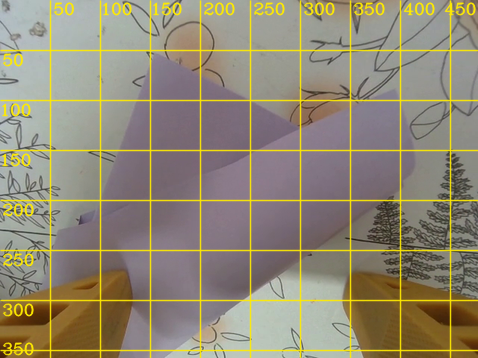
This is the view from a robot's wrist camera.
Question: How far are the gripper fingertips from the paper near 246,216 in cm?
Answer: 2.8 cm in a straight line.

